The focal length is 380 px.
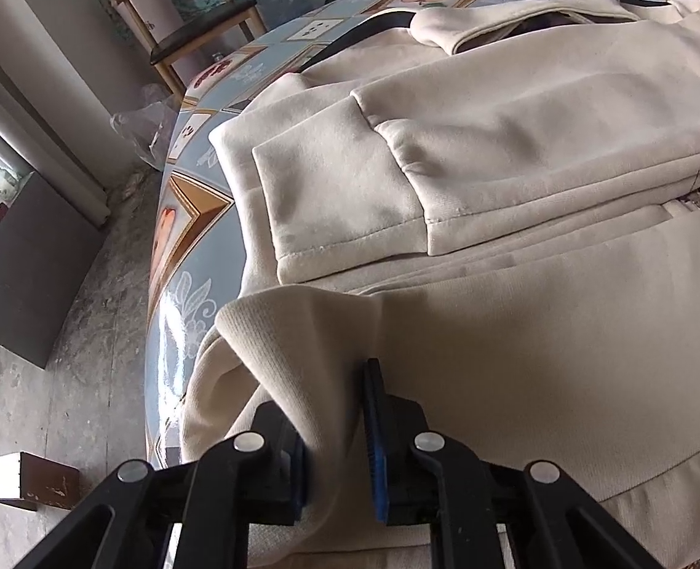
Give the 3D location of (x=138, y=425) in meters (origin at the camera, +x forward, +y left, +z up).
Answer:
(0.736, 0.490, -0.331)

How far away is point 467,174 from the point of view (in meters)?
0.156

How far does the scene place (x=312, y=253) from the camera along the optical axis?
151mm

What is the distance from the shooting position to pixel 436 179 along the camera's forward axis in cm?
15.4

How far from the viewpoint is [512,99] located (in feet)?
0.597

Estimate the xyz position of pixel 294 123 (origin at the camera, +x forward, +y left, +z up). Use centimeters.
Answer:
(22.8, 3.6, 10.4)

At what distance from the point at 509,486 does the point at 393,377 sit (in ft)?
0.198

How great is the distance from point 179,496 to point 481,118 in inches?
7.88

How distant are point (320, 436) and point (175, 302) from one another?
151 millimetres

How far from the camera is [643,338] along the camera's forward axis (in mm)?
99

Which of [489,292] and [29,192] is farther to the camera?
[29,192]

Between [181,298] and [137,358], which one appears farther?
[137,358]

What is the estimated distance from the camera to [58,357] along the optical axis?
96.1 centimetres

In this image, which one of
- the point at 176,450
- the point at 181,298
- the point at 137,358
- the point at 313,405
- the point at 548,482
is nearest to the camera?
the point at 548,482

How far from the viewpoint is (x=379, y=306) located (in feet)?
0.427

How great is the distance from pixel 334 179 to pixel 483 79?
0.388ft

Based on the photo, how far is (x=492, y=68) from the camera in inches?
7.79

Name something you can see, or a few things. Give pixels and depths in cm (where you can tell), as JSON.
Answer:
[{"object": "wooden chair", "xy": [189, 16]}, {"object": "dark cabinet", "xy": [23, 269], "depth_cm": 88.1}, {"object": "patterned blue cloth", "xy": [189, 232], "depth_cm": 23.1}, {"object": "small wooden block", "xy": [29, 484]}, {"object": "large beige sweatshirt", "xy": [552, 269], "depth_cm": 12.1}]
